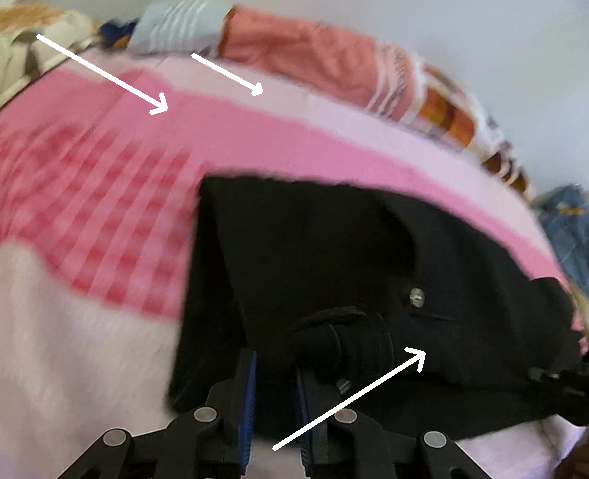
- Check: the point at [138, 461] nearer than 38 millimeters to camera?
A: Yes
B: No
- B: No
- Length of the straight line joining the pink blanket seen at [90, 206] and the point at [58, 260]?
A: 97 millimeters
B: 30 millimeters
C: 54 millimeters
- C: 54 millimeters
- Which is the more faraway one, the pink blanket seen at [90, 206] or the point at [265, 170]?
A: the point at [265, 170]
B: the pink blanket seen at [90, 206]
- A: the point at [265, 170]
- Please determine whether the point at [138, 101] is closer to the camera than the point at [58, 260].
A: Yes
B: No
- B: No
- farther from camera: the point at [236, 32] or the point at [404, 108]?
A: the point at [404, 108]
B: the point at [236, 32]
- A: the point at [404, 108]
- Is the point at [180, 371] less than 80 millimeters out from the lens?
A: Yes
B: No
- B: No
